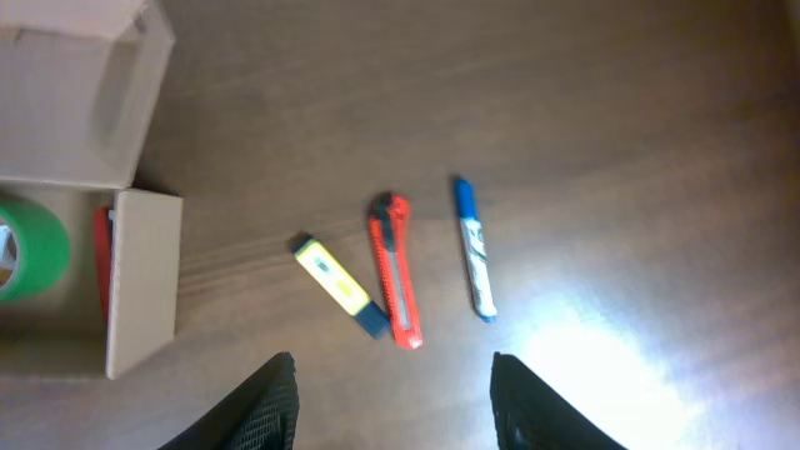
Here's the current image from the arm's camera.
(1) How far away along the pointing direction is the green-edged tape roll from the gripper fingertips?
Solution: 0.231 meters
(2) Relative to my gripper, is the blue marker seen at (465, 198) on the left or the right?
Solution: Right
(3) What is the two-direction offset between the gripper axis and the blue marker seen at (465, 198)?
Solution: Right by 0.065 meters / down by 0.070 meters
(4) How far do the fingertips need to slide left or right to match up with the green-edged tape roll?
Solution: Left by 0.303 meters
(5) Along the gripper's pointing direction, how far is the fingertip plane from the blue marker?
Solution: 0.298 meters
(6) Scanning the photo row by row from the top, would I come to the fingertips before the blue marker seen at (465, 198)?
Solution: No
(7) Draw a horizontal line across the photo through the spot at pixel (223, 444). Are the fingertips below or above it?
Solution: Above
